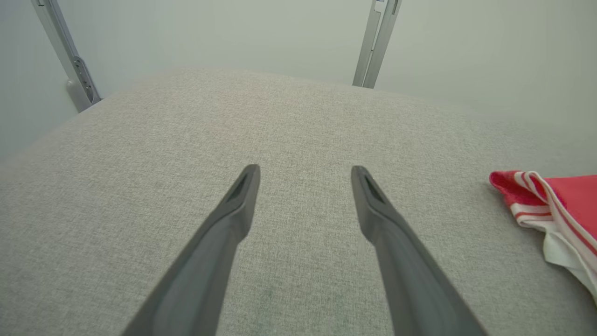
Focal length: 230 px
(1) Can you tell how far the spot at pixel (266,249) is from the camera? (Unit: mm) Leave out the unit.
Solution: 176
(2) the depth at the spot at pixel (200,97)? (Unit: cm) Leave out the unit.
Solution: 34
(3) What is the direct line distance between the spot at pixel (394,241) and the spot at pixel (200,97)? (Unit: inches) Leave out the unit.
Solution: 14
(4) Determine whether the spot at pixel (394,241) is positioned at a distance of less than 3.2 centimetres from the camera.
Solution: No
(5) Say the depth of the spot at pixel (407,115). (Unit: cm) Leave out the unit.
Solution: 35
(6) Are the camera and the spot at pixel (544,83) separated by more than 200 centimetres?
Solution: No
